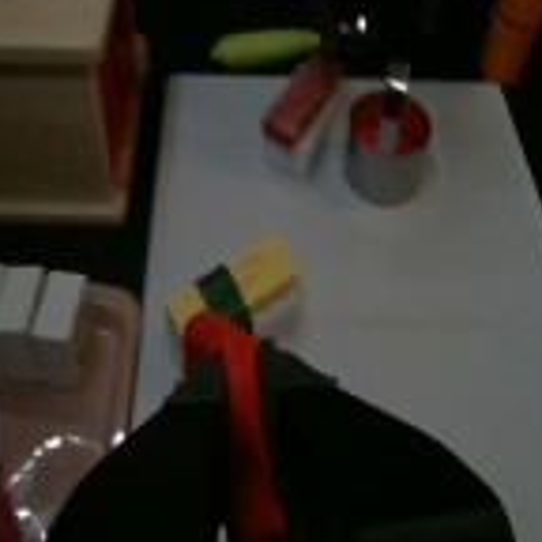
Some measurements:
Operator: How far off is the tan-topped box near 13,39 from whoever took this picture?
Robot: ~31.7 cm
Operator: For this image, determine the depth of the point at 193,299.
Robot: ~32.0 cm
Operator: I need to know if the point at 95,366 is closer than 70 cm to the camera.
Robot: yes
